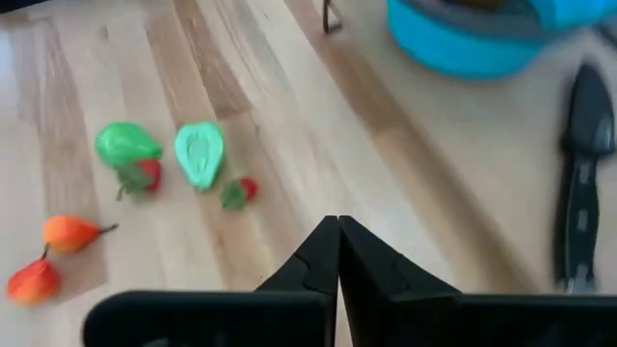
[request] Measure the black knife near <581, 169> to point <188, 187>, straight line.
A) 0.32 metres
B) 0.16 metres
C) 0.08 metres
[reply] A) 0.32 metres
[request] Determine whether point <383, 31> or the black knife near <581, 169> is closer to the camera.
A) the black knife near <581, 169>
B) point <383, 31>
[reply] A) the black knife near <581, 169>
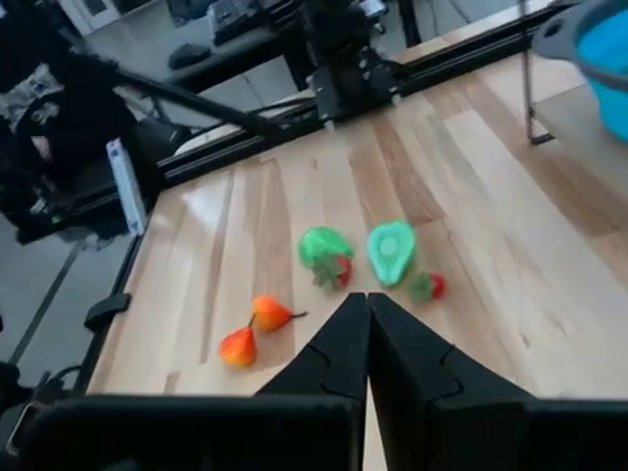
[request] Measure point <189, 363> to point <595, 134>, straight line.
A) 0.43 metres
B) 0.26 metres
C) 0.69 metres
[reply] A) 0.43 metres
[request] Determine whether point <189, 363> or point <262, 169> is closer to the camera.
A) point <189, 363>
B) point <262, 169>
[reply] A) point <189, 363>
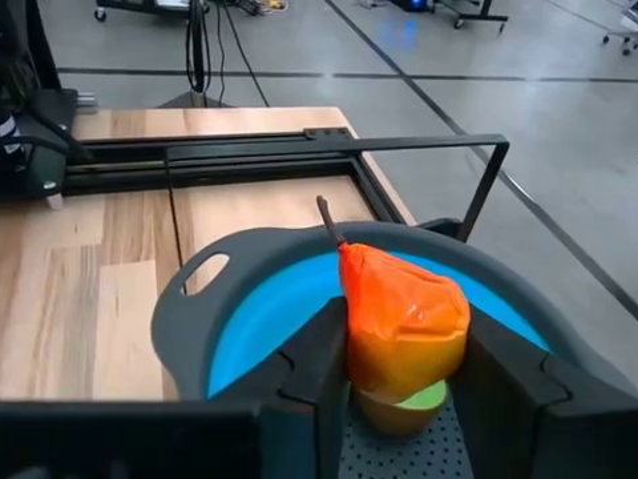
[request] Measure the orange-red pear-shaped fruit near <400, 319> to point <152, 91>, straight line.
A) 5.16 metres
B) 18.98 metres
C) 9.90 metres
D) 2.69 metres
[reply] D) 2.69 metres
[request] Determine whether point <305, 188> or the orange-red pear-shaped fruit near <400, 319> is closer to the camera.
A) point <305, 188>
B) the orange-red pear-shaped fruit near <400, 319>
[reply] B) the orange-red pear-shaped fruit near <400, 319>
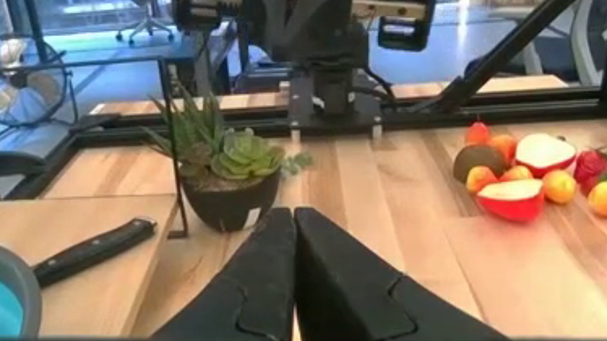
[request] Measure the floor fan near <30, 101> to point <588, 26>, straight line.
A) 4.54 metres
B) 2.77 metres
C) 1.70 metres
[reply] B) 2.77 metres
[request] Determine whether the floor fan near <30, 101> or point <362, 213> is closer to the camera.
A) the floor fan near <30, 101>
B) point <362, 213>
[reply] B) point <362, 213>
